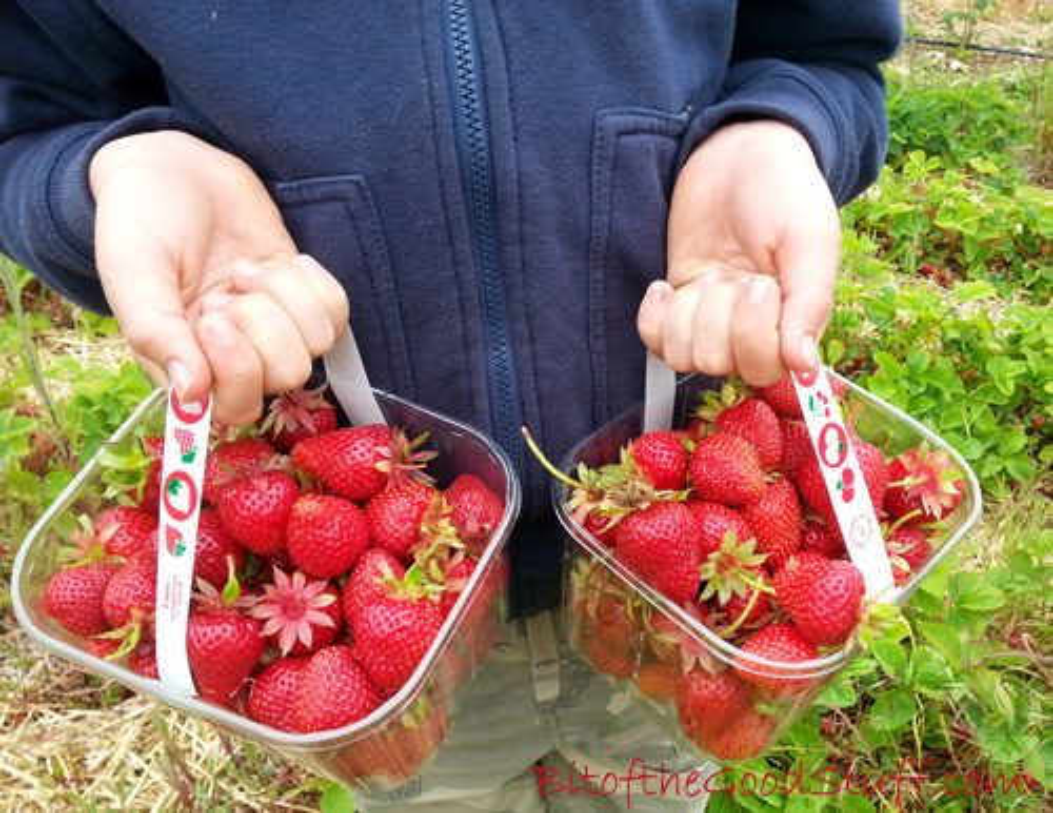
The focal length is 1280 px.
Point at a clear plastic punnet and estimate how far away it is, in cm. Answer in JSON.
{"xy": [388, 723], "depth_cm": 42.5}
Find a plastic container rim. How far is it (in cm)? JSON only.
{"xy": [222, 712], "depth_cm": 41.8}
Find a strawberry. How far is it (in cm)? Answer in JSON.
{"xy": [363, 460], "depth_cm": 46.3}
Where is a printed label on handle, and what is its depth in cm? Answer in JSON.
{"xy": [180, 533], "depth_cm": 41.5}
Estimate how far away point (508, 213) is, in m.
0.487
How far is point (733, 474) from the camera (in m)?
0.456
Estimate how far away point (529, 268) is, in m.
0.500
